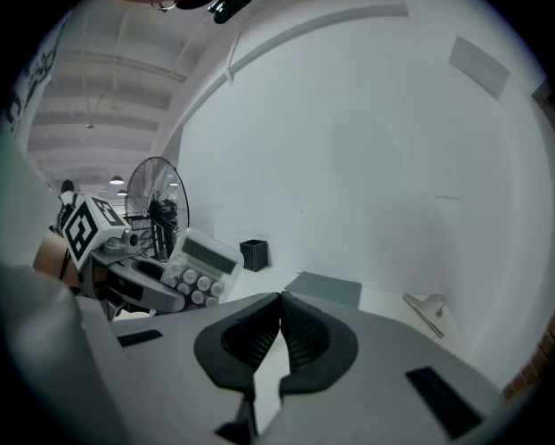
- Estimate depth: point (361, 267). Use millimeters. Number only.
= 407
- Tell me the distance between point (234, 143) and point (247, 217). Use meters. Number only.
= 0.477
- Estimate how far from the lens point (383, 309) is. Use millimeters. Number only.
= 284
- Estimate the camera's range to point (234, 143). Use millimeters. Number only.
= 748
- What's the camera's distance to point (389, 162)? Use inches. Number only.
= 13.1
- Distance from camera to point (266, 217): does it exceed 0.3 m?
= Yep
